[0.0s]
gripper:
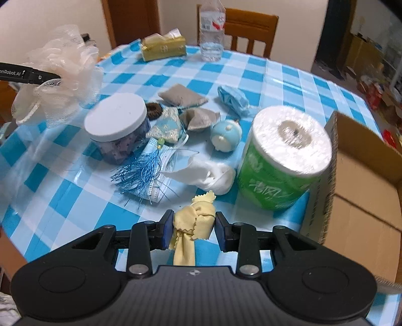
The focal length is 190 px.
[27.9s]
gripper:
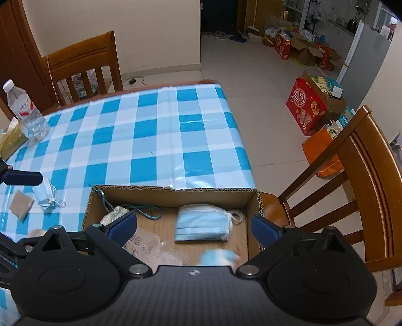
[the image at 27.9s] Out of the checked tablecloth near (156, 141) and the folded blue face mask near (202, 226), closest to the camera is the folded blue face mask.
